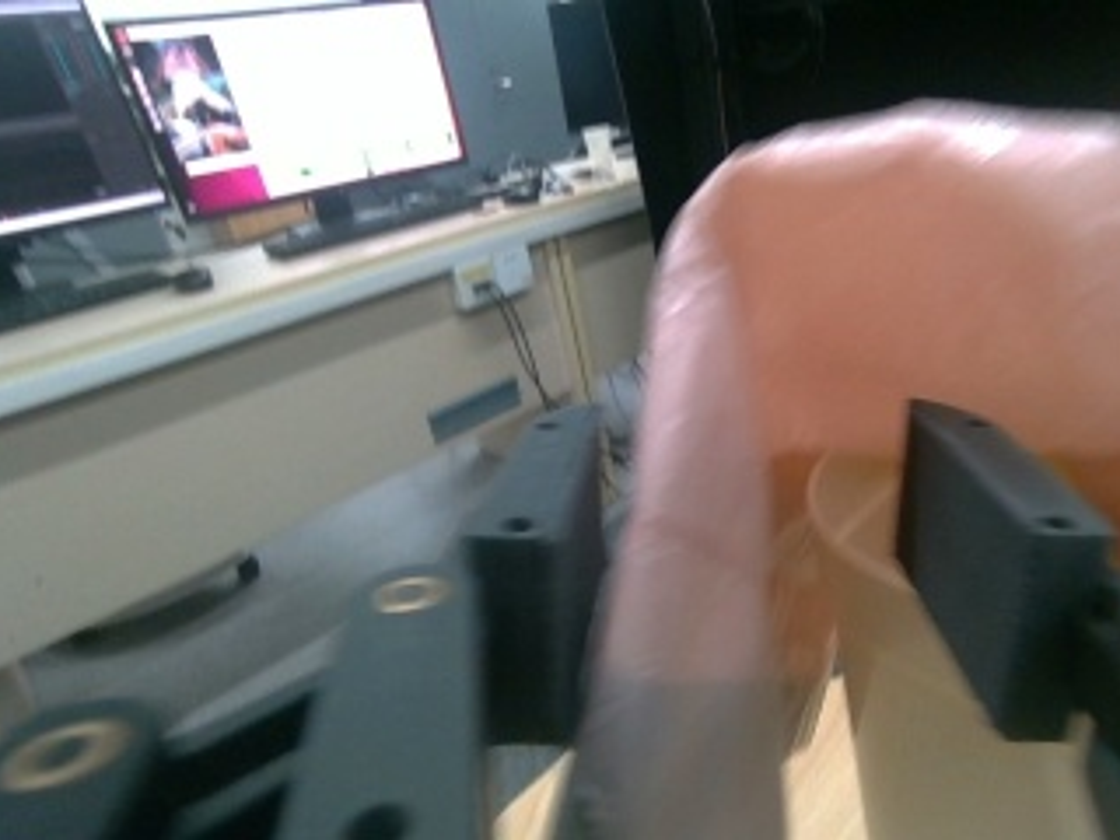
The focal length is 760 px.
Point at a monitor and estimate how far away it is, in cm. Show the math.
Pixel: (295, 99)
Edges: (150, 128), (453, 104)
Apparent size = sqrt((453 - 150)^2 + (128 - 104)^2) = 304 px
Actual size ≈ 59.5 cm
Distance = focal length * actual size / apparent size = 760 * 59.5 / 304 = 148.8 cm
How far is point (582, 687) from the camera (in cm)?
8.3
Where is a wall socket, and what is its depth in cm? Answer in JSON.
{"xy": [502, 271], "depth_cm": 149.3}
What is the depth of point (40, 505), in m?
1.082
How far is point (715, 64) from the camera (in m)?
1.334
